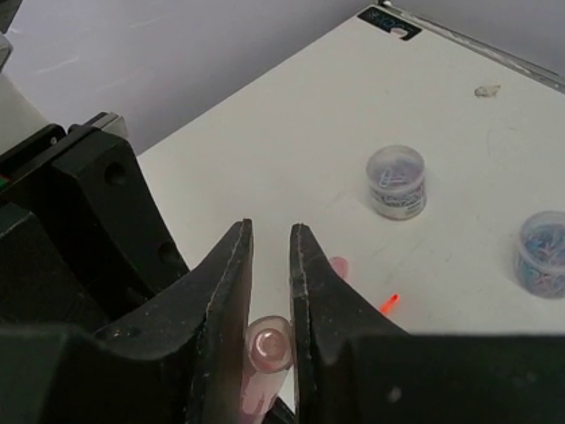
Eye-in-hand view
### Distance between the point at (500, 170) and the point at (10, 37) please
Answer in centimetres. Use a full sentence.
As the crow flies, the point at (500, 170) to the point at (10, 37) is 55.6 cm.

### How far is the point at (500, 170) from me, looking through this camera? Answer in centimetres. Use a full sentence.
The distance between the lens and the point at (500, 170) is 52.4 cm.

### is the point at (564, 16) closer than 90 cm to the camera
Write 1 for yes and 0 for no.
1

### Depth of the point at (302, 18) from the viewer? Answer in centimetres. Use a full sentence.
The point at (302, 18) is at a depth of 81.2 cm.

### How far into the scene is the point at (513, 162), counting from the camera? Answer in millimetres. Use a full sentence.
Relative to the camera, the point at (513, 162) sits at a depth of 525 mm.

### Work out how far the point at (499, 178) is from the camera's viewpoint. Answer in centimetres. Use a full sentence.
Relative to the camera, the point at (499, 178) sits at a depth of 51.9 cm.

